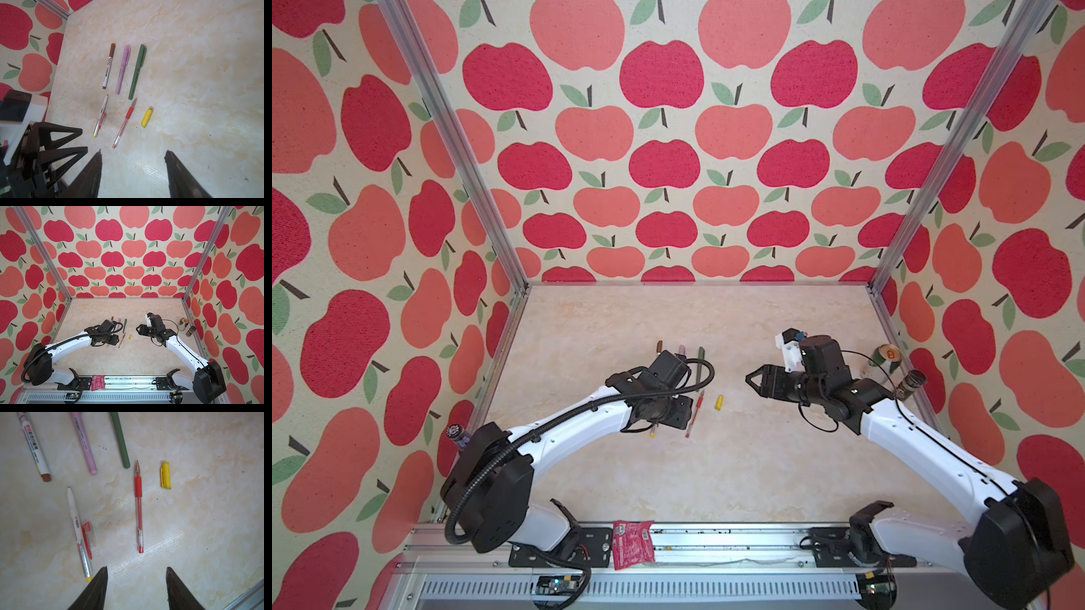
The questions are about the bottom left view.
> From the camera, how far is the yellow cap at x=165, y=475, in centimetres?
17.9 centimetres
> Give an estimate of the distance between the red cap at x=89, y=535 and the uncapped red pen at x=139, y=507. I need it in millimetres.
85 millimetres
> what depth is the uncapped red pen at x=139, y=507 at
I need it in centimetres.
18.0 centimetres
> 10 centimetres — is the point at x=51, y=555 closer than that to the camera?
no
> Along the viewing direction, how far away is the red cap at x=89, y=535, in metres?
0.171 metres
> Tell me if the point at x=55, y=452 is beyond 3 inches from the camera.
yes
